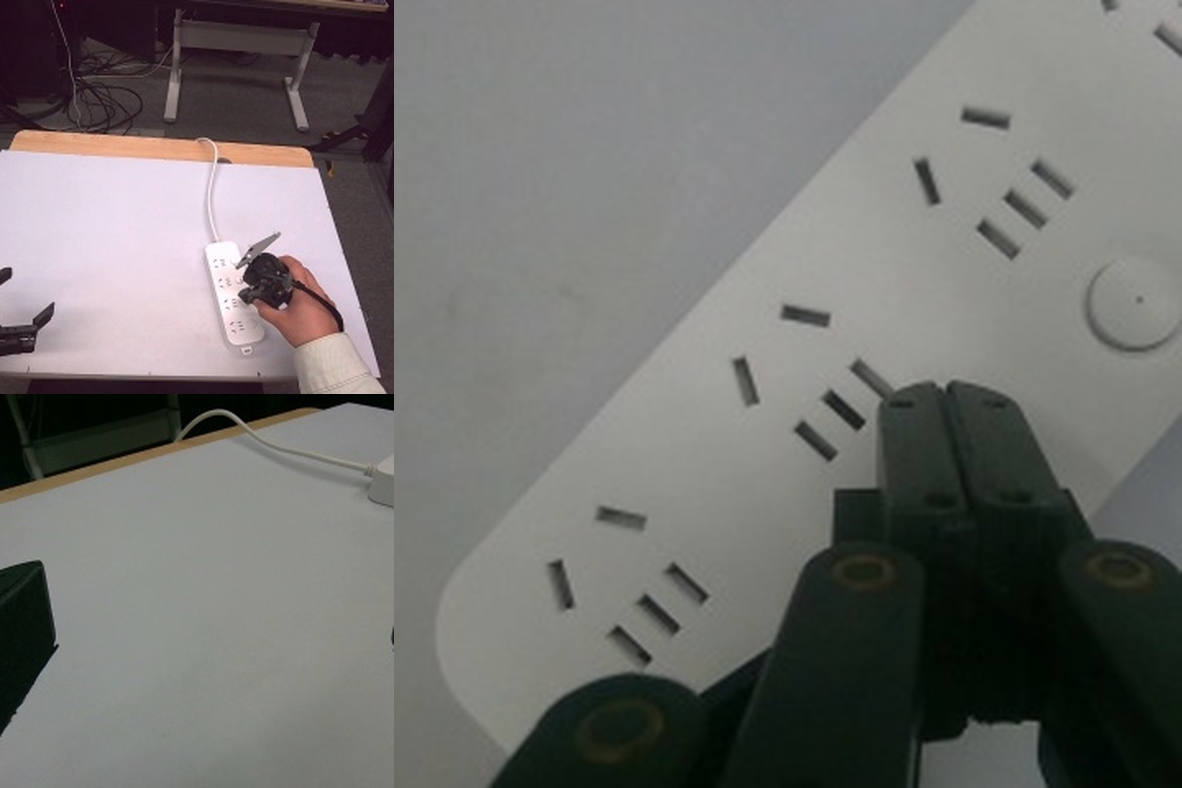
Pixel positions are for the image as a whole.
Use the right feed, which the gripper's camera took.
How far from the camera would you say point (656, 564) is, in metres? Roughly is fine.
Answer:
0.12 metres
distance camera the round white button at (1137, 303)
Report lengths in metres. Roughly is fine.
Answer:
0.11 metres
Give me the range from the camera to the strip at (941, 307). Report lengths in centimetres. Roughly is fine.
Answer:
12 centimetres
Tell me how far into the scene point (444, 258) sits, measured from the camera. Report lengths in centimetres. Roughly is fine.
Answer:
16 centimetres
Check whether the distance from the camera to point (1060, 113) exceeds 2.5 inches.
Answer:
yes
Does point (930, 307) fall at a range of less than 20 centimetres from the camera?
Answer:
yes
